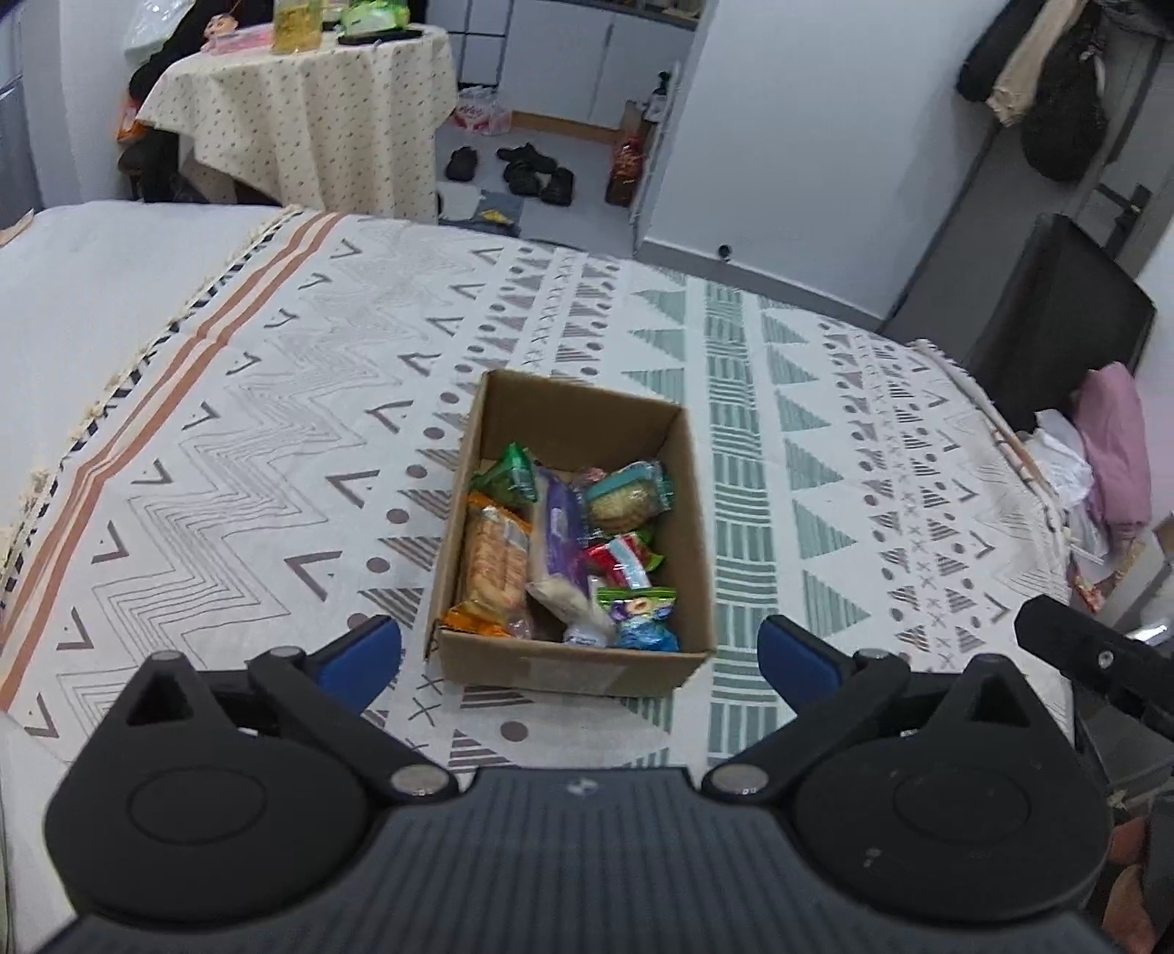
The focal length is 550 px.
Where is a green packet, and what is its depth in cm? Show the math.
Position in the image: (508, 474)
Edge pixels: (497, 503), (526, 448)
Apparent size = sqrt((526 - 497)^2 + (503 - 448)^2) = 62 px
Real size ≈ 4.3 cm
Distance = focal length * real size / apparent size = 550 * 4.3 / 62 = 38.1 cm
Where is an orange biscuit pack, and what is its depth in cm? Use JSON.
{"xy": [494, 566], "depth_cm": 31.0}
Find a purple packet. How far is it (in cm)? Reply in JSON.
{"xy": [562, 529], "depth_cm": 36.0}
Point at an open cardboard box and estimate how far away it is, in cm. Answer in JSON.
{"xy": [698, 514], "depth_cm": 34.8}
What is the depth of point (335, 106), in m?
0.65
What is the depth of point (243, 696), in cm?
7.9
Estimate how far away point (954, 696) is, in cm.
7.0
